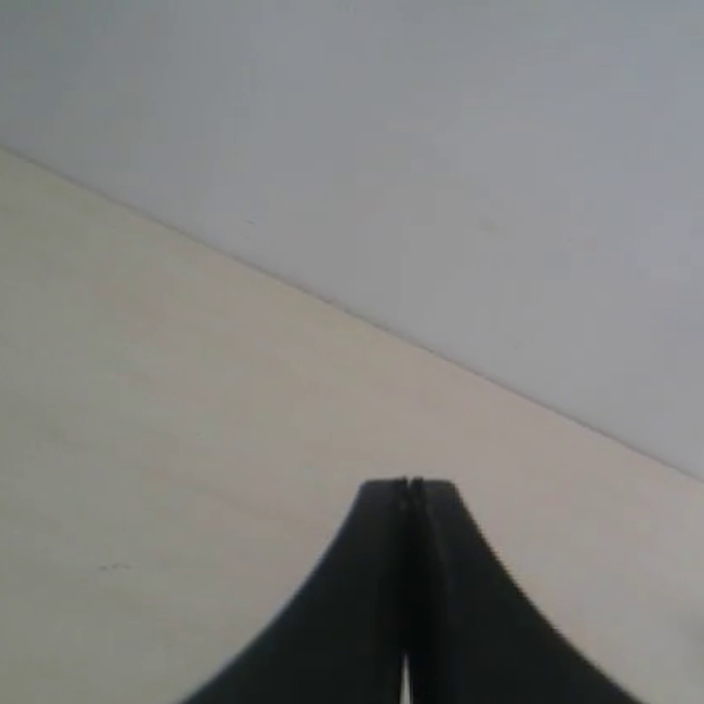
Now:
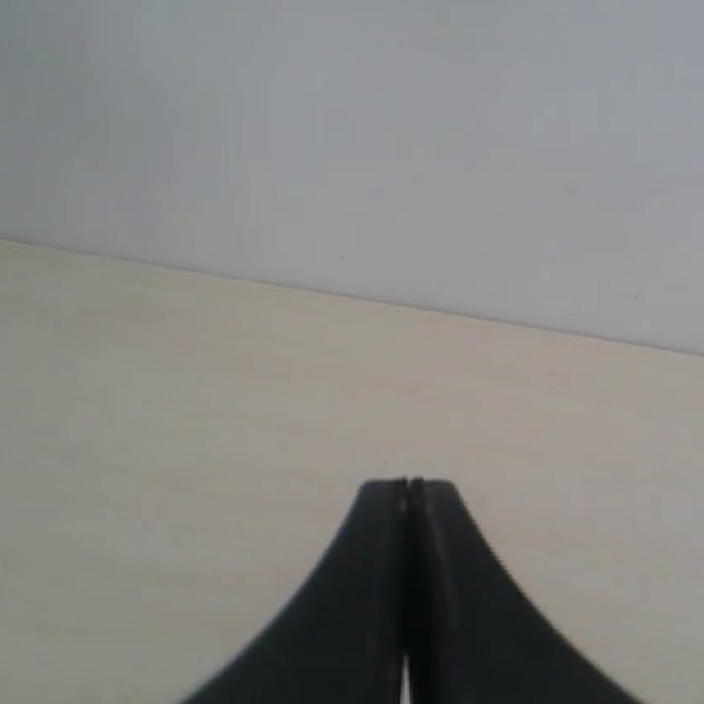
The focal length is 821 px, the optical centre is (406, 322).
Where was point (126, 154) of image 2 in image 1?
[50, 48]
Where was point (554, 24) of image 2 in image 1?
[517, 65]
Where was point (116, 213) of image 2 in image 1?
[21, 105]
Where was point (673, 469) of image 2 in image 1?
[509, 513]
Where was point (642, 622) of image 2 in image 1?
hidden
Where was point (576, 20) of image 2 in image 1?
[537, 68]
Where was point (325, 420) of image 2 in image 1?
[189, 382]
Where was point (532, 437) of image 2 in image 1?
[388, 451]
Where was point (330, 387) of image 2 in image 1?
[202, 349]
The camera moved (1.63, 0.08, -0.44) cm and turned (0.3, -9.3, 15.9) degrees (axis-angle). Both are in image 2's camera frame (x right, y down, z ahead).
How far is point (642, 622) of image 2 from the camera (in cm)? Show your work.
Match in image 1: hidden, so can't triangulate
Estimated depth ≈ 41.2 cm
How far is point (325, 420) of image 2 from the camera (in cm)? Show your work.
Match in image 1: (189, 382)
Lens distortion: small
Corrected for the turn = (189, 382) rotated by (-0.3, 9.3, -15.9) degrees = (350, 422)
Parallax in x = 350 - 325 = 25 px
Pixels from centre = 350 - 406 = -56 px
Depth = (focal length · move right - pixels from centre · move ahead) / parallax = (821 · 1.63 - (-56) · (-0.44)) / 25 = (1338.23 - 24.64) / 25 = 1313.59 / 25 = 52.5 cm
